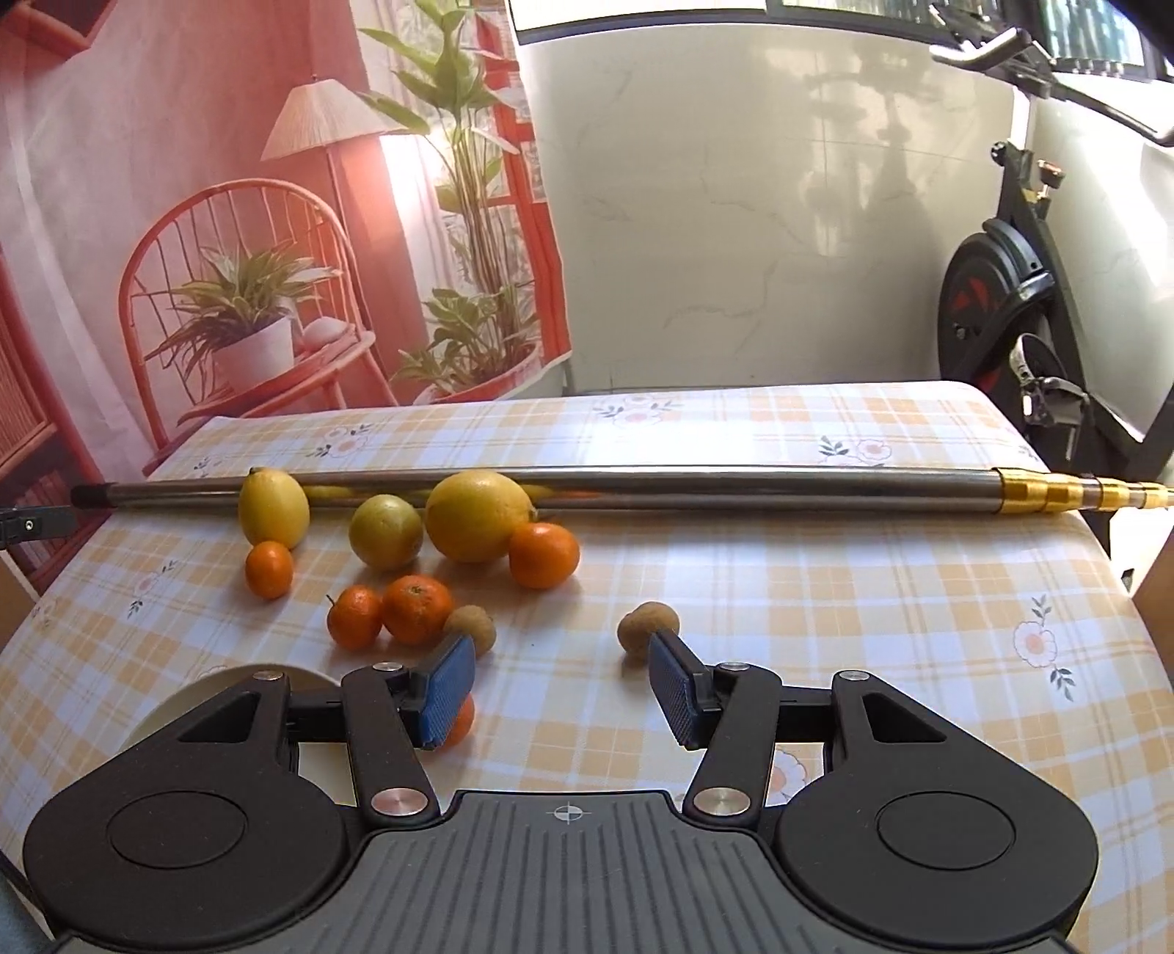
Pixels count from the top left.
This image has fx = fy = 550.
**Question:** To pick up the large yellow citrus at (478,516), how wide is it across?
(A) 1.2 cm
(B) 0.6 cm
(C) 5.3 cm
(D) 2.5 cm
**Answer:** (C) 5.3 cm

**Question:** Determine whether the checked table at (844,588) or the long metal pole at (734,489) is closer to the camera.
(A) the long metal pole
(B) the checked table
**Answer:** (B) the checked table

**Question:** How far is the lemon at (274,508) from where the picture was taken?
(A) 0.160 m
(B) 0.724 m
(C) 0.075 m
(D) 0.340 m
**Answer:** (D) 0.340 m

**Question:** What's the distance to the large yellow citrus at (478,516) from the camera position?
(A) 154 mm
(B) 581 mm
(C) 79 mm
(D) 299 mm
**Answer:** (D) 299 mm

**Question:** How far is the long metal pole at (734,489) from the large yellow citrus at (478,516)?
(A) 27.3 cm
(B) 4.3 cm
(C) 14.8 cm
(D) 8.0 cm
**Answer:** (C) 14.8 cm

